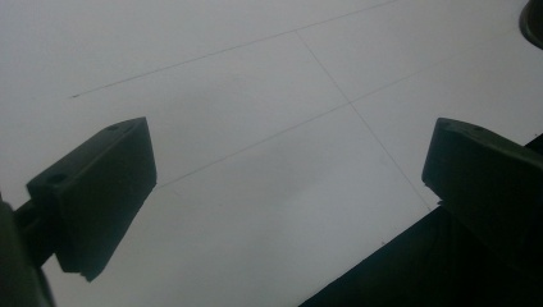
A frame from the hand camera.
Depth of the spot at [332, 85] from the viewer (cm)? It's about 24.6 centimeters away.
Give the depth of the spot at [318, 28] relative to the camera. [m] It's 0.273 meters away.
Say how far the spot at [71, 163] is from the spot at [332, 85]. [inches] ~8.6 inches
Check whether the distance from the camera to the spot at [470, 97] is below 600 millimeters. Yes
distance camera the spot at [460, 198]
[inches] 3.0 inches from the camera.
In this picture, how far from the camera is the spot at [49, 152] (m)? About 0.182 meters from the camera.
